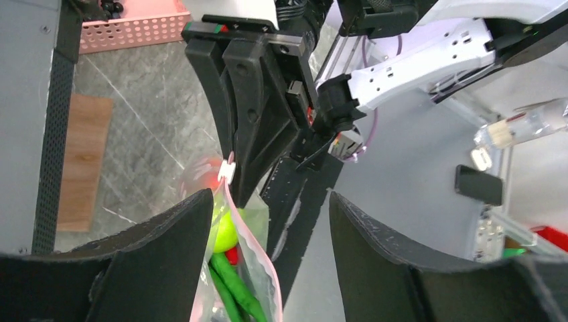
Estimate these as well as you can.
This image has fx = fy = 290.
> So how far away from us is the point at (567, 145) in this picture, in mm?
Around 1013mm.
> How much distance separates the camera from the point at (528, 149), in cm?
I'd say 108.2cm.
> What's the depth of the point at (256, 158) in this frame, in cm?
21.9cm from the camera.
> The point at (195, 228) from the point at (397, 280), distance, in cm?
Around 8.3cm.
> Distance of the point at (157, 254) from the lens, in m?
It's about 0.084m away.
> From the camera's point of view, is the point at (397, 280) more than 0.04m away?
yes
